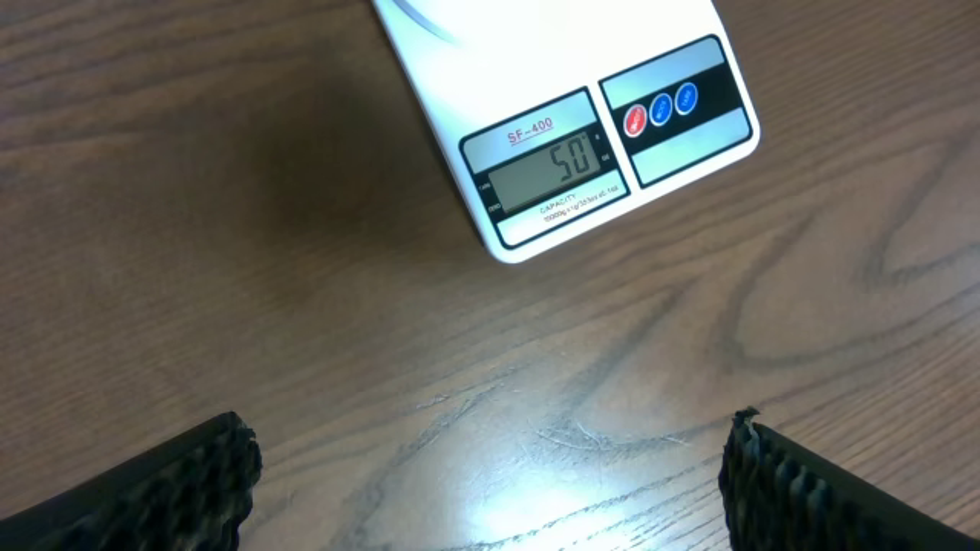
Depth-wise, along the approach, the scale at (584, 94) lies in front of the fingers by 17.5 centimeters.
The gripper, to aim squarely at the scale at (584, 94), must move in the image up.
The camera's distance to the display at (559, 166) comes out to 23.1 centimeters.
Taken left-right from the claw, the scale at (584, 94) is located 4.2 centimeters to the right.
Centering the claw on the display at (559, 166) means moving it 3.0 centimeters to the right and 1.6 centimeters up.
